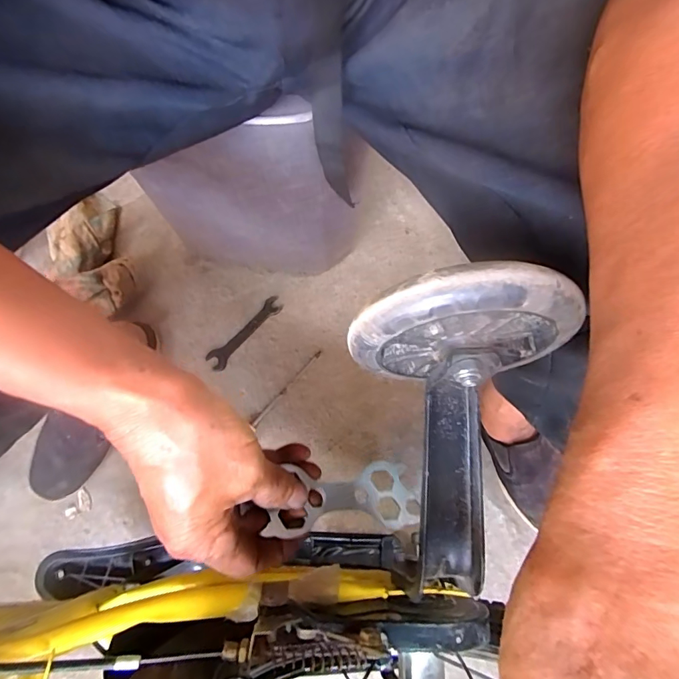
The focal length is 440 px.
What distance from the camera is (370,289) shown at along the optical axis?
2.273 feet

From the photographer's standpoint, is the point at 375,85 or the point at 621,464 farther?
the point at 375,85

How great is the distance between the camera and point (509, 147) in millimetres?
254

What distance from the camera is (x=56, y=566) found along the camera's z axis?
0.475 meters

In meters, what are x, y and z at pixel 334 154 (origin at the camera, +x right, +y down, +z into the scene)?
(-0.004, -0.163, 0.382)

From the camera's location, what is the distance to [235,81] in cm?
33.8

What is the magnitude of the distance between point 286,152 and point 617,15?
319 mm

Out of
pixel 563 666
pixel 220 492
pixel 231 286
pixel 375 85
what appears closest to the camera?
pixel 563 666

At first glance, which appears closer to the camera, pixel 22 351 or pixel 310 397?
pixel 22 351

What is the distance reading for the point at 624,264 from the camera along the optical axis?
140mm

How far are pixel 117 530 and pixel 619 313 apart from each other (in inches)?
25.22

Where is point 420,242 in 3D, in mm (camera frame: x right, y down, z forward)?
(133, -159, 717)

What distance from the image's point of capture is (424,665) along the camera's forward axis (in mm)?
262

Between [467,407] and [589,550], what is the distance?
0.120m

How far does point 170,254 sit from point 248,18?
49.0 cm

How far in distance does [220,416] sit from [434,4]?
27.1cm

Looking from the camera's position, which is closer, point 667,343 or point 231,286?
point 667,343

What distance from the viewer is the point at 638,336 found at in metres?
0.124

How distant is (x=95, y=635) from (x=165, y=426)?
0.388ft

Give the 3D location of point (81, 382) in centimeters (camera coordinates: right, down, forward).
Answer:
(-11.6, 1.9, 19.9)

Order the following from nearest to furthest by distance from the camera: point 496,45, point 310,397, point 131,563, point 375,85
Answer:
point 496,45, point 375,85, point 131,563, point 310,397

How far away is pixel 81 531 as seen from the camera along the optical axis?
0.583 m

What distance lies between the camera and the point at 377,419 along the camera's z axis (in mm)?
627
